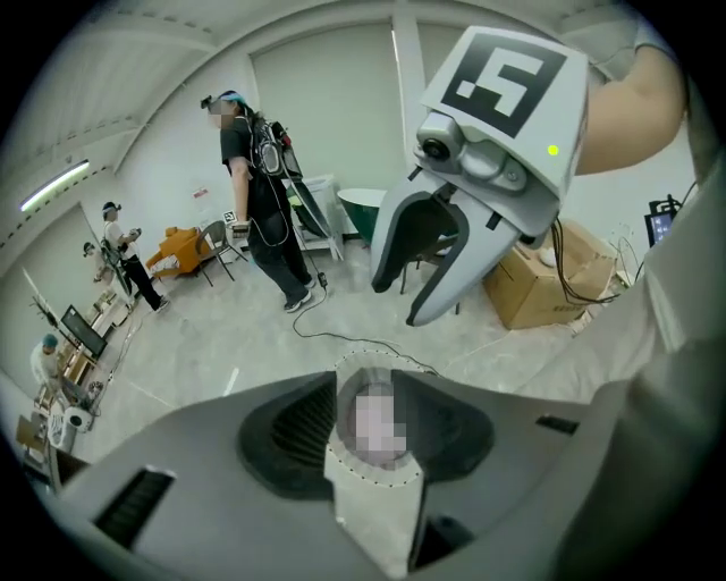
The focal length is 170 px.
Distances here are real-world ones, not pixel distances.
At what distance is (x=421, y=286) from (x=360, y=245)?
1011 millimetres

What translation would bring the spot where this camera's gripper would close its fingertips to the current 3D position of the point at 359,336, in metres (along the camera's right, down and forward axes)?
(-0.033, 0.288, 1.069)

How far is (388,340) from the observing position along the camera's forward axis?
1125 mm

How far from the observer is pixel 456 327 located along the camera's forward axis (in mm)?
1125

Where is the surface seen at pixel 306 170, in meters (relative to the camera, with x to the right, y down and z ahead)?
(-0.690, -1.459, 1.822)

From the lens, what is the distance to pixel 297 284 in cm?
131.1

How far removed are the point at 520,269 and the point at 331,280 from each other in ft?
5.104

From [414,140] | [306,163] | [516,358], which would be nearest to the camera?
[516,358]

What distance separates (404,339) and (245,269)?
7.216ft

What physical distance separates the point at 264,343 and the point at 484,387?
1.550 m

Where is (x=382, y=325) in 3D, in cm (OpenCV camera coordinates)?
(14.9, 27.1, 122.9)

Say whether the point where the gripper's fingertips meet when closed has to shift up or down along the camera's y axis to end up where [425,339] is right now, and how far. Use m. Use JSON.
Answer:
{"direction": "down", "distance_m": 0.298}

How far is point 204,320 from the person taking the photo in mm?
1437

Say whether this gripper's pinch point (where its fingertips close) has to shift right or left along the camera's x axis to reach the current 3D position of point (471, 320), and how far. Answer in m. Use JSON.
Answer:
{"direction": "right", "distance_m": 0.810}

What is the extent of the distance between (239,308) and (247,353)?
0.611m

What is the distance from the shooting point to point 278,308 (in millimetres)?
1470

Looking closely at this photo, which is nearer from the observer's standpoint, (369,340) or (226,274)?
(369,340)

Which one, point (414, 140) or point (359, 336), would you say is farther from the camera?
point (414, 140)

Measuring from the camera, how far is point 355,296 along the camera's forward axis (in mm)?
1474

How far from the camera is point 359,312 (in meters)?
1.336

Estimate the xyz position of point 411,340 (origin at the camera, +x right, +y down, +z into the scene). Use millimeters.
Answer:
(329, 358, 1104)

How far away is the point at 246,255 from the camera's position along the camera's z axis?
7.734 feet

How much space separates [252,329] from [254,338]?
112 millimetres

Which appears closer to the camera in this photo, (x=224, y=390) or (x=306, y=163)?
(x=224, y=390)

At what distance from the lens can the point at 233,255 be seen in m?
2.297

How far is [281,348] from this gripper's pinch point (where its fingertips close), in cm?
127.5

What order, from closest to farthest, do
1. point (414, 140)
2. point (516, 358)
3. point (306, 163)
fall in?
point (516, 358)
point (414, 140)
point (306, 163)
